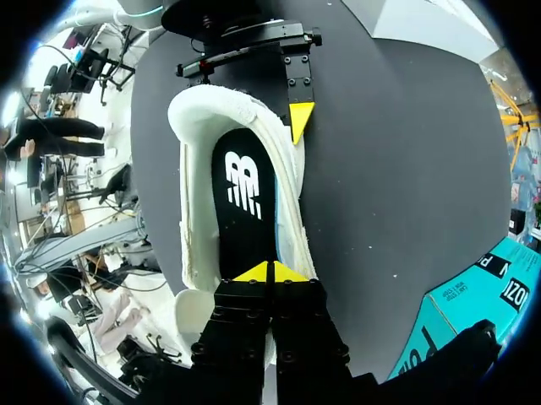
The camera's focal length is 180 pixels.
Let me know the depth of the spot at x=155, y=272. Answer in centimeters. Leave out the unit.
=> 81.0
Looking at this photo, is the spot at x=412, y=176 or the spot at x=156, y=283 farther from where the picture was taken?
=> spot at x=156, y=283
How far off is the spot at x=347, y=239 from whoever took this picture in centimeters? Leave out the unit.
=> 17.8
Give the depth of the spot at x=158, y=302 relative to the camera. Answer in centimeters. Leave out the unit.
=> 139.8
